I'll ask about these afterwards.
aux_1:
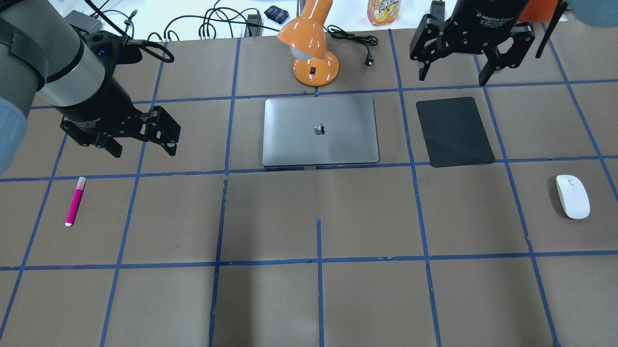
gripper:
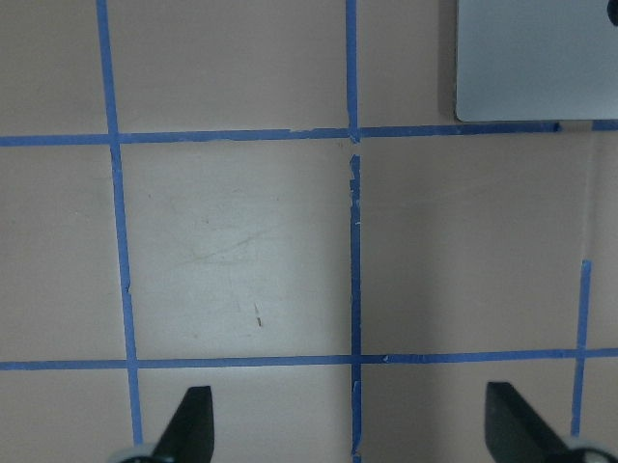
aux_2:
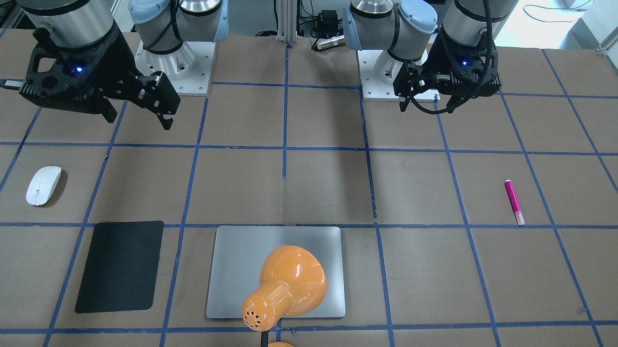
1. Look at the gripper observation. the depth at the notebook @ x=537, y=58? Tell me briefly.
Approximately 0.428 meters.
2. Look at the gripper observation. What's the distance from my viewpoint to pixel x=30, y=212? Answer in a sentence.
The depth is 0.460 meters.
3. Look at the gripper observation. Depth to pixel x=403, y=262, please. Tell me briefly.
Roughly 0.467 meters.
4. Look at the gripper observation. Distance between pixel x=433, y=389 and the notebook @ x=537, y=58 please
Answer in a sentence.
It's about 0.354 meters.
